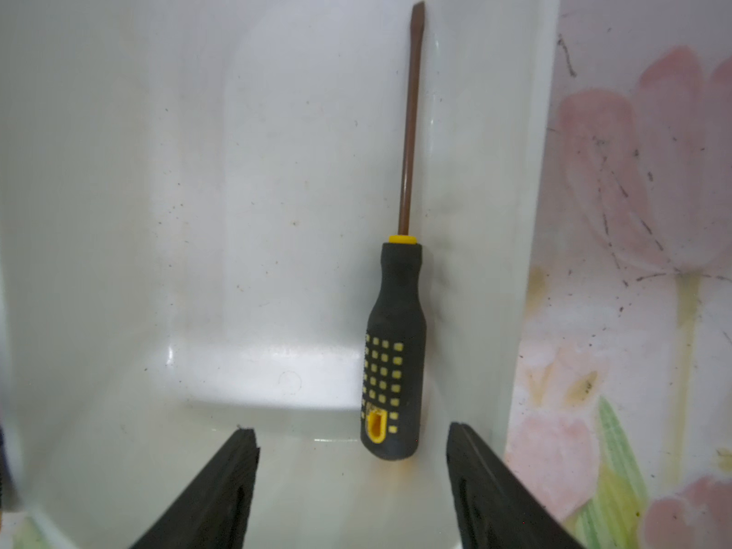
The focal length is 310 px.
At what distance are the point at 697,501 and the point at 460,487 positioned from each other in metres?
0.191

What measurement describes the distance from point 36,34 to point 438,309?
0.581 feet

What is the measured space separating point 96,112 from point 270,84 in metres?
0.071

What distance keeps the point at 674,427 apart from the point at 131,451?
27.2 cm

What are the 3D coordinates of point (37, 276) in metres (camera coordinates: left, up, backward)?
(0.108, -0.001, -0.094)

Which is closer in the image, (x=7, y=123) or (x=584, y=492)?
(x=7, y=123)

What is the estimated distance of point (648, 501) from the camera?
7.19 inches

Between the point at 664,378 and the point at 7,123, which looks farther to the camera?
the point at 664,378

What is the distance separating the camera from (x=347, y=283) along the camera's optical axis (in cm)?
15.7

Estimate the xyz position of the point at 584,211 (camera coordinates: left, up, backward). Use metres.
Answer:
(-0.108, 0.030, -0.159)

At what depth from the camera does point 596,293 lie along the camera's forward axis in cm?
16.5

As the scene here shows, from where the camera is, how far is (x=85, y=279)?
110mm

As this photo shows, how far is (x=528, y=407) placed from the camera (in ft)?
0.568

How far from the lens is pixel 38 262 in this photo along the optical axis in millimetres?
94

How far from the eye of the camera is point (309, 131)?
0.145 meters

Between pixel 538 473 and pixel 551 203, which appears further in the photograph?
pixel 538 473

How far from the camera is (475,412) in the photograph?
12.8cm

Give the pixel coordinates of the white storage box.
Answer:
(56, 238)
